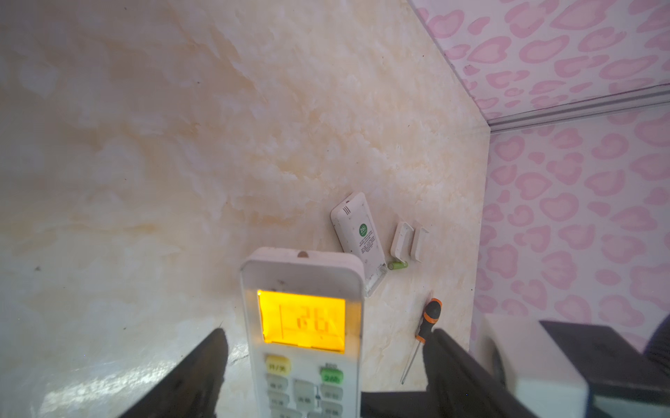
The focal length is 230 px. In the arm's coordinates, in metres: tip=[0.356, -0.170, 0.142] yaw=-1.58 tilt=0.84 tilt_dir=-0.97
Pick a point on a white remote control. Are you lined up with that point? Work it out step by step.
White remote control: pixel (302, 326)
Spot straight below the gripper: (308, 334)
Gap right in the picture: about -0.002 m
Gap up in the picture: about 0.003 m
Picture right, in the arm's axes = (cos(yaw), sin(yaw)) = (cos(-1.58), sin(-1.58)) = (-0.009, -1.000)
Picture up, in the arm's axes = (-sin(yaw), cos(yaw)) = (1.000, -0.009)
Move = gap right * picture right + gap up * picture up = -0.002 * (-0.009, -1.000) + 0.003 * (1.000, -0.009) = (0.003, 0.002) m
Goal = tip + move = (0.356, -0.170) + (0.003, 0.002) = (0.359, -0.168) m
Distance to move = sqrt(0.003^2 + 0.002^2) = 0.004 m
Lined up (within 0.02 m)? 0.004 < 0.02, so yes
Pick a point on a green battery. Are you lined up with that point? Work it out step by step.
Green battery: pixel (398, 265)
Spot straight below the gripper: (308, 334)
Gap right in the picture: about 0.267 m
Gap up in the picture: about -0.038 m (as if seen from straight overhead; perspective puts the point's pixel above the landing spot)
Picture right, in the arm's axes = (cos(yaw), sin(yaw)) = (cos(-1.58), sin(-1.58)) = (-0.009, -1.000)
Picture up, in the arm's axes = (-sin(yaw), cos(yaw)) = (1.000, -0.009)
Move = gap right * picture right + gap up * picture up = 0.267 * (-0.009, -1.000) + (-0.038) * (1.000, -0.009) = (-0.040, -0.267) m
Goal = tip + move = (0.356, -0.170) + (-0.040, -0.267) = (0.316, -0.437) m
Distance to move = sqrt((-0.040)^2 + (-0.267)^2) = 0.270 m
Lined up (within 0.02 m)? 0.270 >= 0.02, so no
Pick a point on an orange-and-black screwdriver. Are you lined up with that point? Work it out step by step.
Orange-and-black screwdriver: pixel (431, 314)
Spot straight below the gripper: (308, 334)
Gap right in the picture: about 0.368 m
Gap up in the picture: about -0.137 m (as if seen from straight overhead; perspective puts the point's pixel above the landing spot)
Picture right, in the arm's axes = (cos(yaw), sin(yaw)) = (cos(-1.58), sin(-1.58)) = (-0.009, -1.000)
Picture up, in the arm's axes = (-sin(yaw), cos(yaw)) = (1.000, -0.009)
Move = gap right * picture right + gap up * picture up = 0.368 * (-0.009, -1.000) + (-0.137) * (1.000, -0.009) = (-0.140, -0.367) m
Goal = tip + move = (0.356, -0.170) + (-0.140, -0.367) = (0.216, -0.537) m
Distance to move = sqrt((-0.140)^2 + (-0.367)^2) = 0.393 m
Lined up (within 0.02 m)? 0.393 >= 0.02, so no
